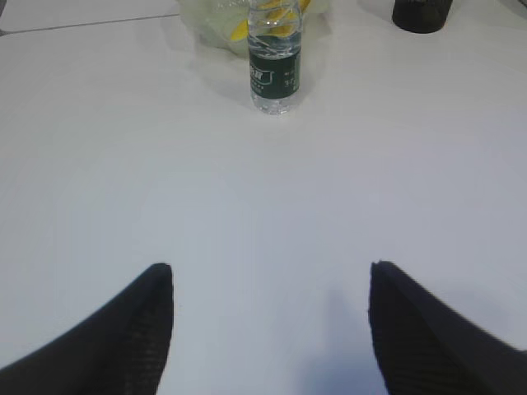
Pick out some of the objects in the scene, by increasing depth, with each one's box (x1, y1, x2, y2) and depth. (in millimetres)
1. clear plastic water bottle: [248, 0, 302, 114]; 412 mm
2. yellow banana: [231, 0, 311, 41]; 561 mm
3. black cup: [392, 0, 452, 34]; 592 mm

